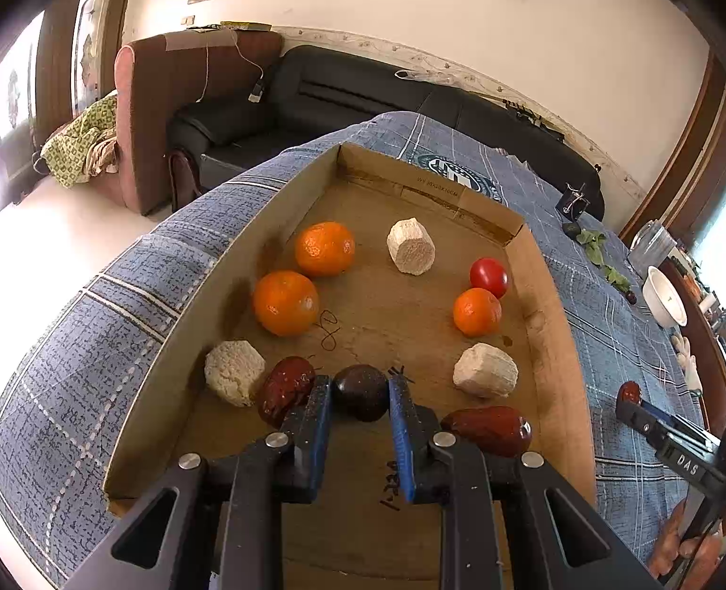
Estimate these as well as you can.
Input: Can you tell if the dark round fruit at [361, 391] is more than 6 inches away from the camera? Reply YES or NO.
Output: NO
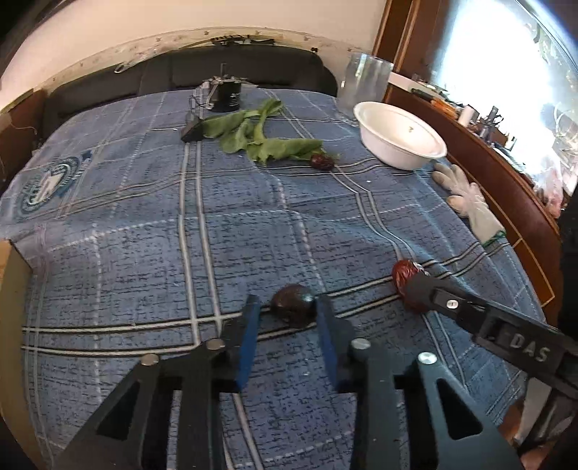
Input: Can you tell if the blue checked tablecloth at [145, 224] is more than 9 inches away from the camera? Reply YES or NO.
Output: NO
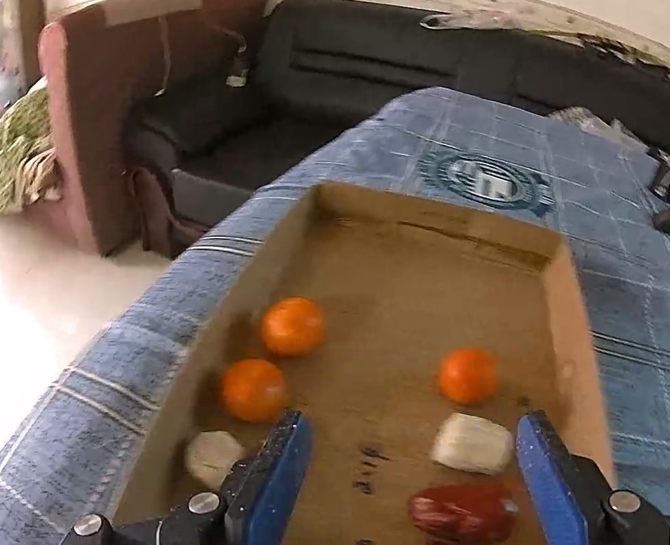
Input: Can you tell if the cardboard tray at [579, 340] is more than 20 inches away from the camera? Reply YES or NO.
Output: NO
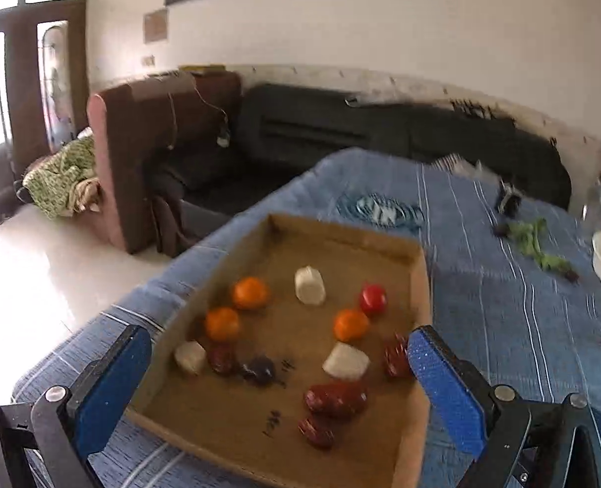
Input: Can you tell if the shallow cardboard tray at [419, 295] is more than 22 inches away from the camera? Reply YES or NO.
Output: NO
